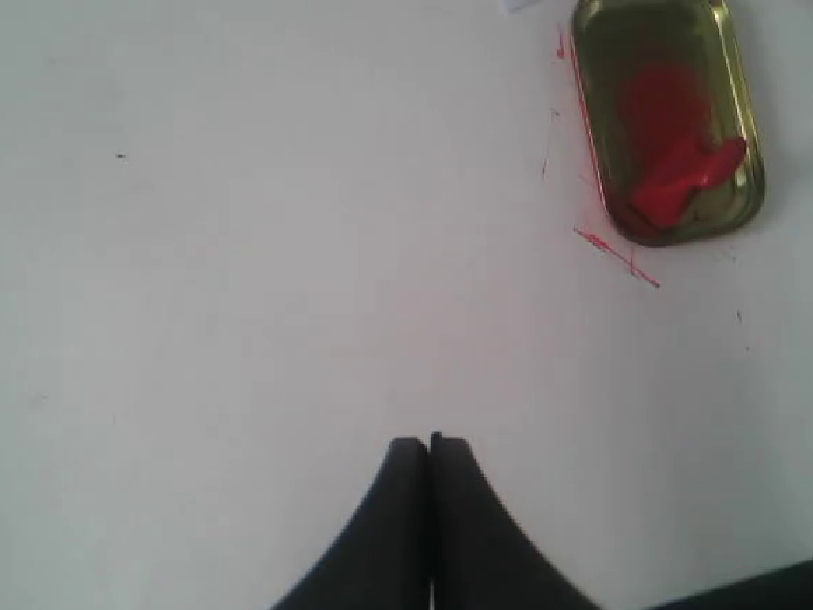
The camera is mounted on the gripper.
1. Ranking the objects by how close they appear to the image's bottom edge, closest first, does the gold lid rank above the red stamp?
no
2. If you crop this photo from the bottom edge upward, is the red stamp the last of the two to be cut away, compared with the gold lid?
no
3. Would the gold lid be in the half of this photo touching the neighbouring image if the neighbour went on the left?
no
